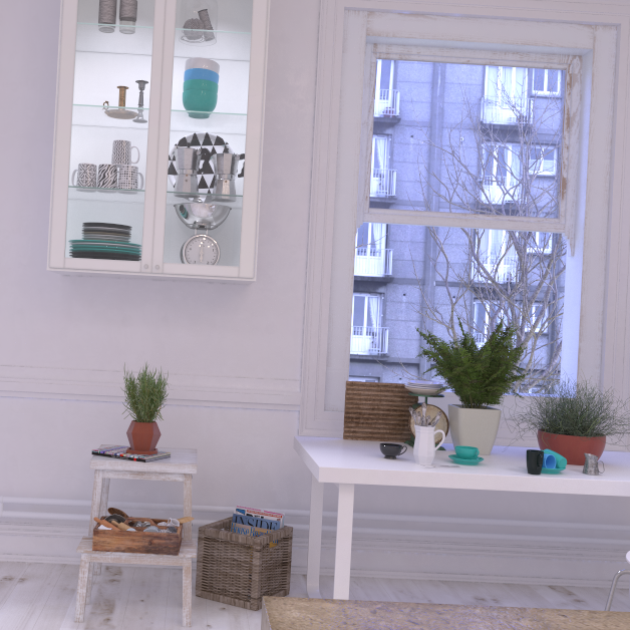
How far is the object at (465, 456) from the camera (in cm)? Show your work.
Endpoints: (449, 455), (482, 457)
Real size ≈ 11.8 cm
Size in pixels = √((482 − 449)² + (457 − 455)²) = 33 px
Focal length ≈ 890 px
Distance = focal length × real size / size in pixels = 890 × 11.8 / 33 = 318.2 cm
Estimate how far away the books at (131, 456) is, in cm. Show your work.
Endpoints: (91, 452), (169, 457)
Real size ≈ 30.1 cm
Size in pixels = √((169 − 91)² + (457 − 452)²) = 78 px
Distance = focal length × real size / size in pixels = 890 × 30.1 / 78 = 343.4 cm
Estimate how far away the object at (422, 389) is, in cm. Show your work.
Endpoints: (404, 386), (446, 388)
Real size ≈ 16.5 cm
Size in pixels = √((446 − 404)² + (388 − 386)²) = 42 px
Distance = focal length × real size / size in pixels = 890 × 16.5 / 42 = 349.6 cm
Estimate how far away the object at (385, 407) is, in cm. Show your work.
Endpoints: (344, 401), (418, 401)
Real size ≈ 29.7 cm
Size in pixels = 418 − 344 = 74 px
Distance = focal length × real size / size in pixels = 890 × 29.7 / 74 = 357.2 cm
